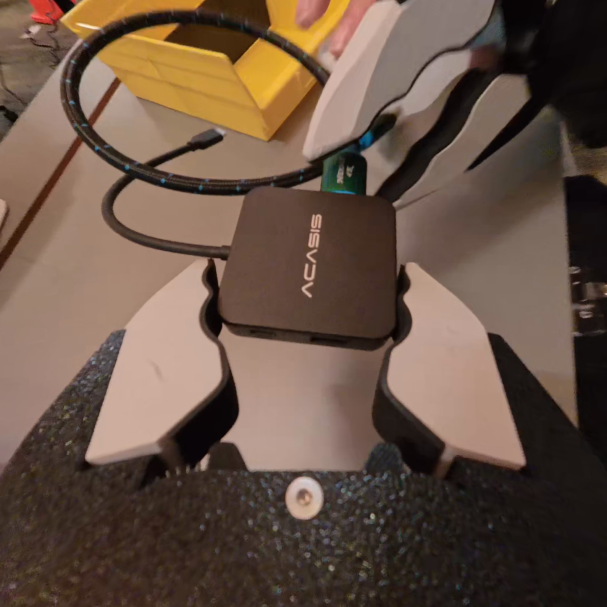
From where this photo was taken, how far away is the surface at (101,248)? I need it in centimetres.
The surface at (101,248) appears at a camera distance of 35.0 cm.

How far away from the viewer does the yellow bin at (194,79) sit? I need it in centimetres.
The camera's distance to the yellow bin at (194,79) comes out to 30.8 cm.

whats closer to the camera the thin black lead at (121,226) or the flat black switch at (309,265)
From the camera's viewpoint, the closer of the thin black lead at (121,226) and the flat black switch at (309,265) is the flat black switch.

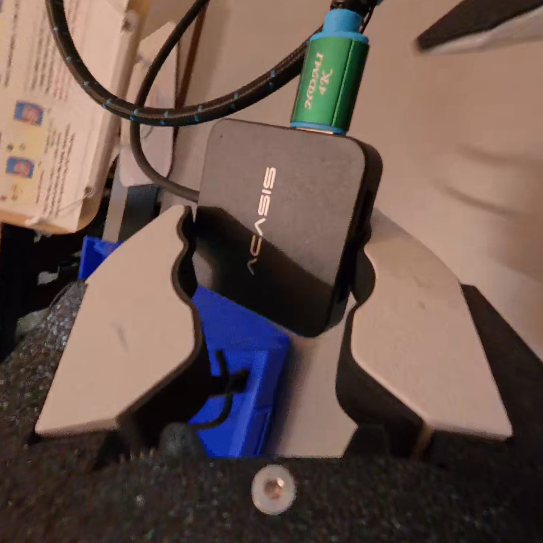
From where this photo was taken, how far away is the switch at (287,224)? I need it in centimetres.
The switch at (287,224) appears at a camera distance of 11.1 cm.

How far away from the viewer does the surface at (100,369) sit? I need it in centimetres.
The camera's distance to the surface at (100,369) comes out to 7.2 cm.

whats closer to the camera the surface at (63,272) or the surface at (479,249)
From the camera's viewpoint, the closer of the surface at (63,272) and the surface at (479,249) is the surface at (479,249).

